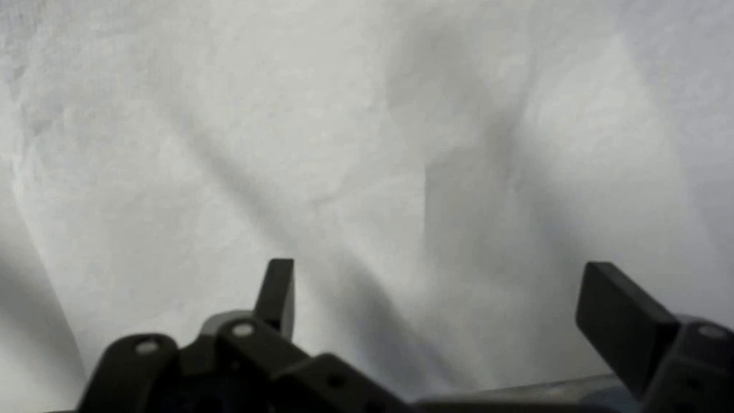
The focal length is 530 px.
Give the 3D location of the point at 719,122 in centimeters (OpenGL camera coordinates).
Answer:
(12.4, 3.0, -19.7)

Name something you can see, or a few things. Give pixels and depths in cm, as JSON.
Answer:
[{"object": "paper towel", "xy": [348, 164], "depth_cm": 19.0}]

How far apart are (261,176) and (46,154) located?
0.077 m

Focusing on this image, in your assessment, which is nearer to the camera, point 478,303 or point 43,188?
point 43,188

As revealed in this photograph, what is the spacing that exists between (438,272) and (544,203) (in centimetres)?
4.7

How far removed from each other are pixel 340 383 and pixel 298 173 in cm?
11.1

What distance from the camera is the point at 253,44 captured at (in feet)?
0.564

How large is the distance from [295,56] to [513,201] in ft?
0.311

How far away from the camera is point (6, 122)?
0.585ft

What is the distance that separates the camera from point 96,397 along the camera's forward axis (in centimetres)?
8.9

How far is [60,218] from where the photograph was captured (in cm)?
19.2

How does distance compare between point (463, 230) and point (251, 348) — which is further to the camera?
point (463, 230)

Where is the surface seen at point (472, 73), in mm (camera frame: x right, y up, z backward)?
(35, 44, -181)

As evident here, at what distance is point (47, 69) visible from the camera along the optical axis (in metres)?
0.172

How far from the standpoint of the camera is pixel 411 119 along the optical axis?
0.186 m

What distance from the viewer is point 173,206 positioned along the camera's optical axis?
0.192 meters

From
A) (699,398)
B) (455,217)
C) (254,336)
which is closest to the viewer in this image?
(699,398)

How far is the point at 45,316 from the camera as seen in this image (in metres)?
0.209
